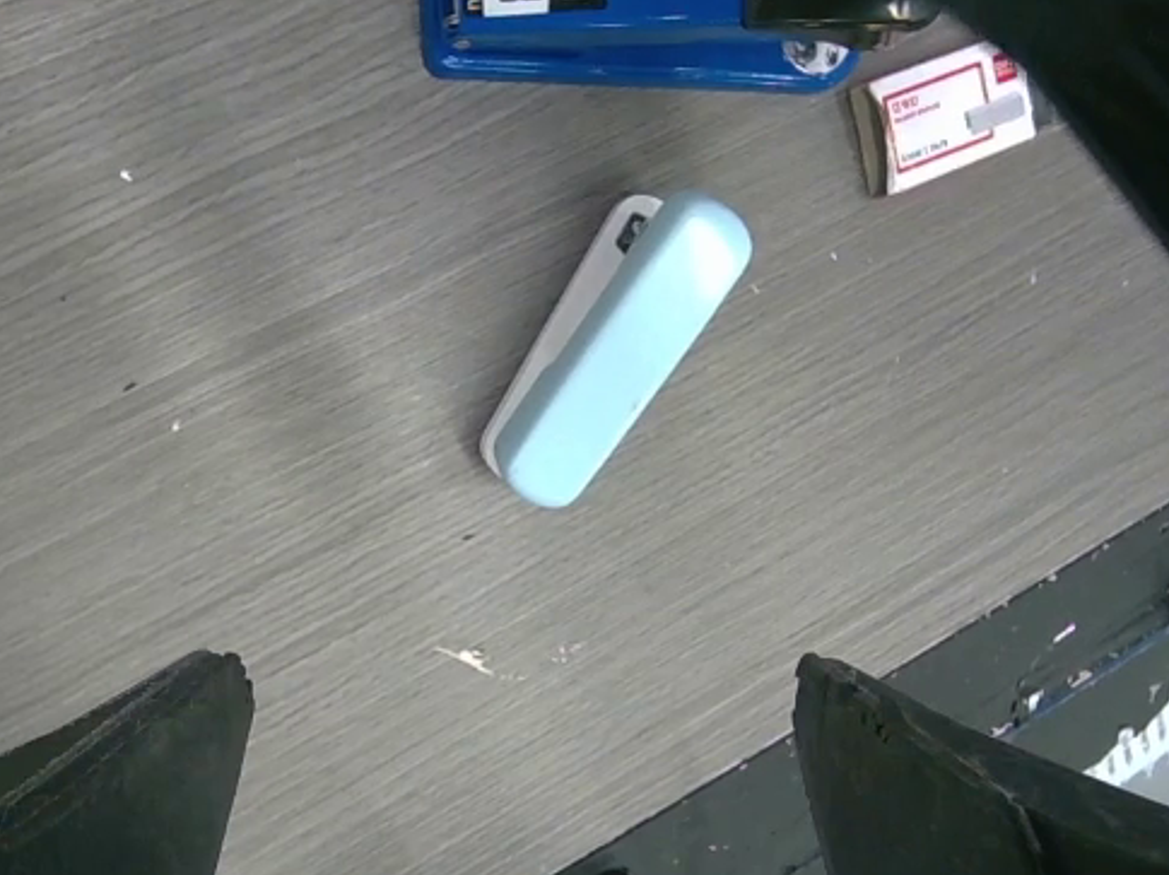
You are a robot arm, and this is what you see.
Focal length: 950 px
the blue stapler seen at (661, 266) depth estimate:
267mm
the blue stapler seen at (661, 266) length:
100mm
